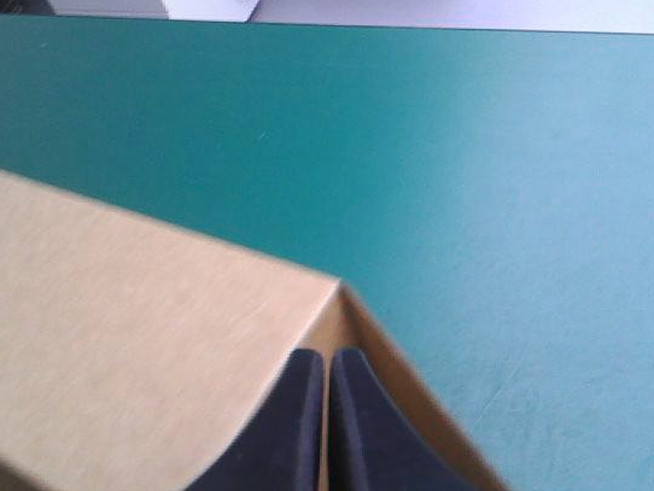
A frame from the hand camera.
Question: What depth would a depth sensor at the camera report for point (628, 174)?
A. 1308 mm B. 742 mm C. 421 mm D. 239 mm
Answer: C.

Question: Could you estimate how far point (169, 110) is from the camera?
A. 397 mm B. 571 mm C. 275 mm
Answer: B.

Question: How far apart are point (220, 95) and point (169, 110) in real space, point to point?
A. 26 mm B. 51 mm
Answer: B.

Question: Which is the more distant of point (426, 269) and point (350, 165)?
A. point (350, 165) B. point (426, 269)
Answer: A.

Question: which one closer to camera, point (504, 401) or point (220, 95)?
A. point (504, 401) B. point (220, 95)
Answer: A.

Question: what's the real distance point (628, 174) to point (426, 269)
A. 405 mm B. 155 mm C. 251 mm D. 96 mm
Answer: B.

